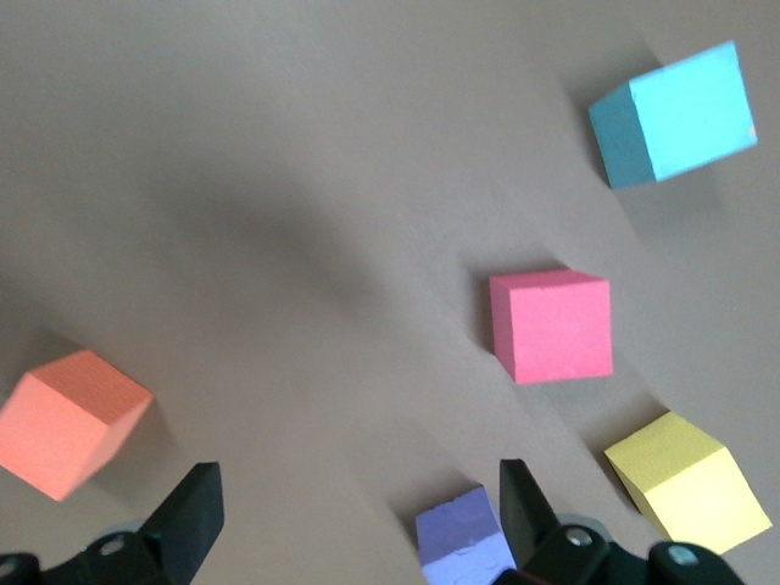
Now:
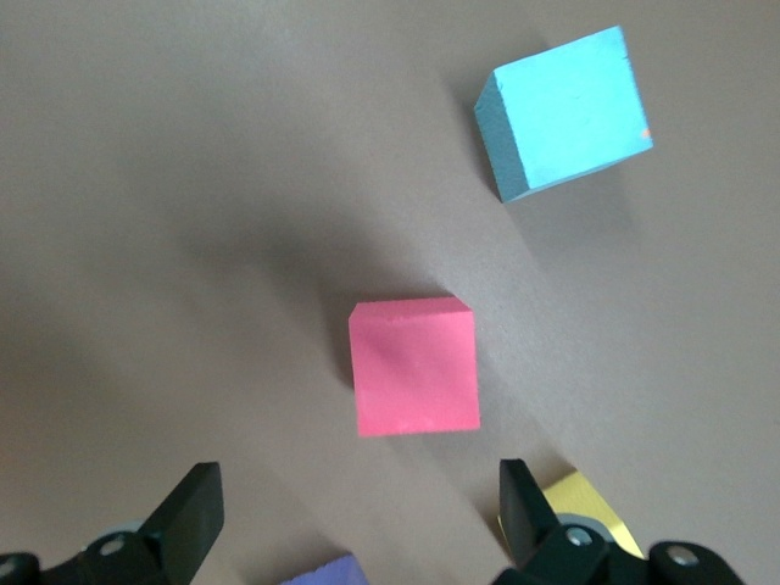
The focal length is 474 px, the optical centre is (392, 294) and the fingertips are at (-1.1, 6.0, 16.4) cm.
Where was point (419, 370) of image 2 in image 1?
[563, 330]
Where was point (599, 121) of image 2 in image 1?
[714, 122]
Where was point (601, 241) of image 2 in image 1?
[694, 220]
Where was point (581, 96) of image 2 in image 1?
[701, 103]
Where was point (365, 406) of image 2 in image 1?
[520, 359]
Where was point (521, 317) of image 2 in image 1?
[624, 285]
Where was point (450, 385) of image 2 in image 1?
[588, 341]
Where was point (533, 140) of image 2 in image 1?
[661, 140]
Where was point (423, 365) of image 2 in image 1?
[568, 325]
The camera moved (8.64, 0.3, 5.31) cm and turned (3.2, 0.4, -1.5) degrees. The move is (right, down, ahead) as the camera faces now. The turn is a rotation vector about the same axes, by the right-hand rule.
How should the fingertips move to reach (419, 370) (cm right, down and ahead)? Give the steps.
In image 1: (563, 330)
Lens distortion: small
With the camera's turn undone = (563, 330) rotated by (-3.2, -0.4, 1.5) degrees = (559, 361)
Shift in x = 559 - 419 = 140 px
Pixels from centre = 559 - 392 = 167 px
Depth = (focal length · move right - pixels from centre · move ahead) / shift = (474 · 8.64 - 167 · 5.31) / 140 = (4095.36 - 886.77) / 140 = 3208.59 / 140 = 22.9 cm
Right of the camera = (x - centre x) · depth / focal length = (419 - 392) · 22.9 / 474 = 1.3 cm
Down from the camera = (y - centre y) · depth / focal length = (370 - 294) · 22.9 / 474 = 3.7 cm
Offset = (right, down, depth) - fingertips = (1.3, 3.7, 22.9) - (-1.1, 6.0, 16.4) = (2.4, -2.3, 6.5) cm
Between the fingers? no
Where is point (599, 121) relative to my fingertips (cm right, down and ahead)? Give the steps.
In image 1: (714, 122)
Lens distortion: small
With the camera's turn undone = (714, 122) rotated by (-3.2, -0.4, 1.5) degrees = (707, 160)
Shift in x = 707 - 599 = 108 px
Pixels from centre = 707 - 392 = 315 px
Depth = (focal length · move right - pixels from centre · move ahead) / shift = (474 · 8.64 - 315 · 5.31) / 108 = (4095.36 - 1672.65) / 108 = 2422.71 / 108 = 22.4 cm
Right of the camera = (x - centre x) · depth / focal length = (599 - 392) · 22.4 / 474 = 9.8 cm
Down from the camera = (y - centre y) · depth / focal length = (121 - 294) · 22.4 / 474 = -8.2 cm
Offset = (right, down, depth) - fingertips = (9.8, -8.2, 22.4) - (-1.1, 6.0, 16.4) = (10.9, -14.2, 6.0) cm
Between the fingers? no
